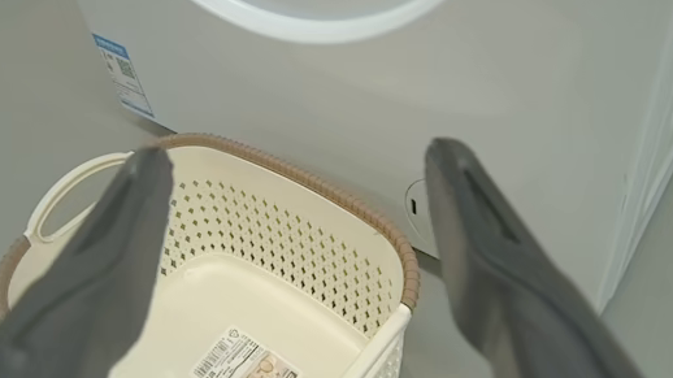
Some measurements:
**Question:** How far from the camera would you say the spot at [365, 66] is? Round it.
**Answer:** ~46 centimeters

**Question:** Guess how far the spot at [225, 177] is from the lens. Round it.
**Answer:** ~57 centimeters

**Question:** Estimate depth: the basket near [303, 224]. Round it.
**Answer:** ~54 centimeters

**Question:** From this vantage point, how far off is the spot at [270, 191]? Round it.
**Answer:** ~54 centimeters

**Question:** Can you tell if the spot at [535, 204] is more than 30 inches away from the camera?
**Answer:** No

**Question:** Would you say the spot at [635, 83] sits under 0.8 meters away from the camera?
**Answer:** Yes

